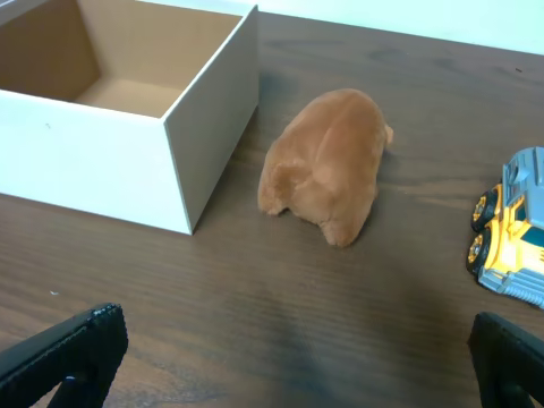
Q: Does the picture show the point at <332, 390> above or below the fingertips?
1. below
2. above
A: 1.
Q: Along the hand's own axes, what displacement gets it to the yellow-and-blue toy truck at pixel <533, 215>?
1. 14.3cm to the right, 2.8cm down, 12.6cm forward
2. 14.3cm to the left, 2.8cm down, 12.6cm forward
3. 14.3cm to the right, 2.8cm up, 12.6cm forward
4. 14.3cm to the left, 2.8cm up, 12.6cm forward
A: 1.
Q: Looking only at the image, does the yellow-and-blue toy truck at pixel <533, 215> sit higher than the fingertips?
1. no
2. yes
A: 2.
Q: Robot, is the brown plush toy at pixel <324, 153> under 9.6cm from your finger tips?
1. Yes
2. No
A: 2.
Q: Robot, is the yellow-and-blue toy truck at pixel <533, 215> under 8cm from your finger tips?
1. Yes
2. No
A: 2.
